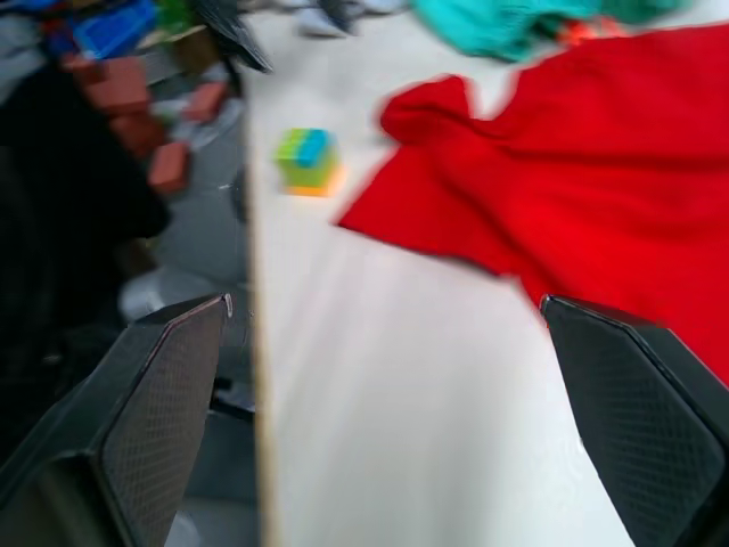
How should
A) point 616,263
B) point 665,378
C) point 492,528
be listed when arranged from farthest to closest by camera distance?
point 616,263, point 492,528, point 665,378

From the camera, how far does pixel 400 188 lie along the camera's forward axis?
31.1cm

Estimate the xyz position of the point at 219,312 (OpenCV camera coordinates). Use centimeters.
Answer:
(-3.1, 0.9, 9.5)

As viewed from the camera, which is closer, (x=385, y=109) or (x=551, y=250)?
(x=551, y=250)

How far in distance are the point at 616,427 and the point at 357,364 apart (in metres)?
0.175

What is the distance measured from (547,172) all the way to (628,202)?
57mm

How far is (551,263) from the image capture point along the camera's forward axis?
240 millimetres

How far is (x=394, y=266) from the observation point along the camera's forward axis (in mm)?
276

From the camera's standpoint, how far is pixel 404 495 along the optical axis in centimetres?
19.5

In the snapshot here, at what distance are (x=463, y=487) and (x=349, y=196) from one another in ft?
0.670

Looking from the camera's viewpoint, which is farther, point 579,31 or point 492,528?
point 579,31

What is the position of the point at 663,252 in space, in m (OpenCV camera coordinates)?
(0.158, -0.010, 0.236)

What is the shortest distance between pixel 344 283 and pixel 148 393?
21.3cm

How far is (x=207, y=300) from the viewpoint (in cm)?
9.2

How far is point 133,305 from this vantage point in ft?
1.577

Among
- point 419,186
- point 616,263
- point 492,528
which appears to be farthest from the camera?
point 419,186

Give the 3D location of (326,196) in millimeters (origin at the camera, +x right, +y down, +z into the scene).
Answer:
(-29, -54, 328)

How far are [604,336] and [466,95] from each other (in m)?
0.281

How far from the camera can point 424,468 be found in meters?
0.200

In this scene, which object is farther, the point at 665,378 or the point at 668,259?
the point at 668,259

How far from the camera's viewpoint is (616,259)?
0.779 ft

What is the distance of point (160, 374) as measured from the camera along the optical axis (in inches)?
2.65

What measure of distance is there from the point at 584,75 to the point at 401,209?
0.599 ft
